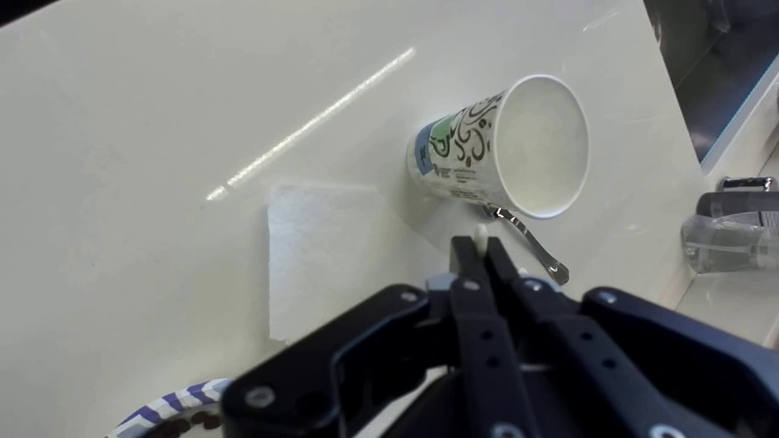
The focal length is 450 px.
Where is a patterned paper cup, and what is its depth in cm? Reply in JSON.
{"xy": [515, 157], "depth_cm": 29.8}
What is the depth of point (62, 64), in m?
0.241
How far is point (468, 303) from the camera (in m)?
0.117
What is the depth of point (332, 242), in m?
0.325
